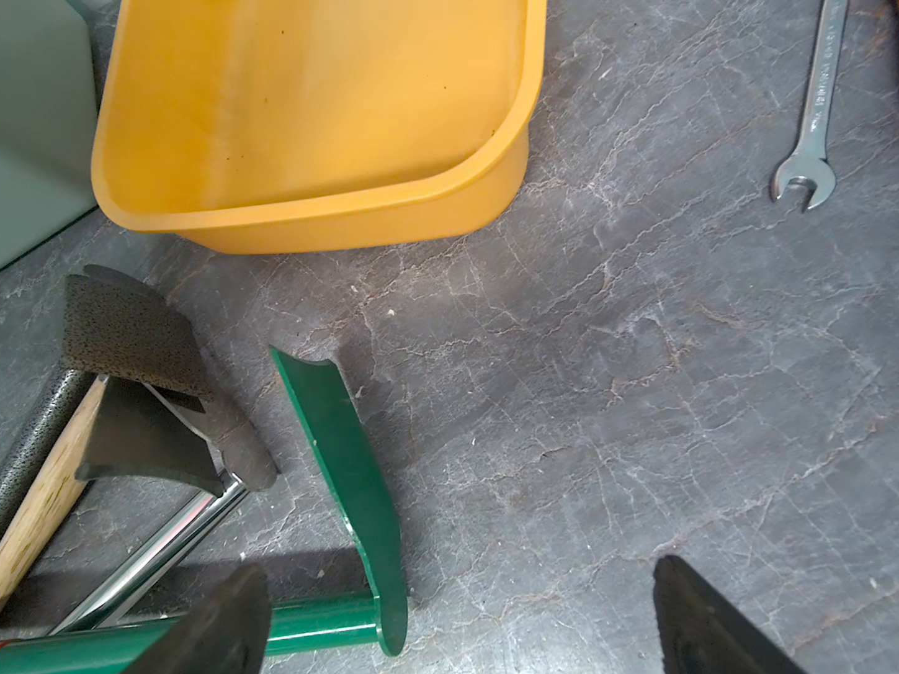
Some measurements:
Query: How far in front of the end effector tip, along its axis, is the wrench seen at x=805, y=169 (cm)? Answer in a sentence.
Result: Depth-wise, along the approach, the wrench seen at x=805, y=169 lies in front of the fingers by 15.2 cm.
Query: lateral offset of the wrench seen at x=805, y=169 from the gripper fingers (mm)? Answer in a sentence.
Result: In the left-right direction, the wrench seen at x=805, y=169 is displaced from the claw by 162 mm right.
